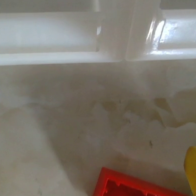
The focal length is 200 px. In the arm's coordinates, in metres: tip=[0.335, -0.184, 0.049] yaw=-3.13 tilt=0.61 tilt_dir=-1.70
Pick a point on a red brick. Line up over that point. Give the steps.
Red brick: at (139, 189)
Going straight down, the gripper lands at: (81, 143)
Error right in the picture ≈ 0.034 m
Error up in the picture ≈ -0.026 m
Picture right, in the arm's axes = (cos(yaw), sin(yaw)) = (cos(-3.13), sin(-3.13)) = (-1.000, -0.012)
Picture up, in the arm's axes = (-sin(yaw), cos(yaw)) = (0.012, -1.000)
Move = error right × picture right + error up × picture up = 0.034 × (-1.000, -0.012) + (-0.026) × (0.012, -1.000) = (-0.034, 0.026) m
Target = tip + move = (0.335, -0.184) + (-0.034, 0.026) = (0.301, -0.158) m
Length of the move = √((-0.034)² + 0.026²) = 0.043 m
Lined up before moving (within 0.02 m)? 0.043 ≥ 0.02, so no
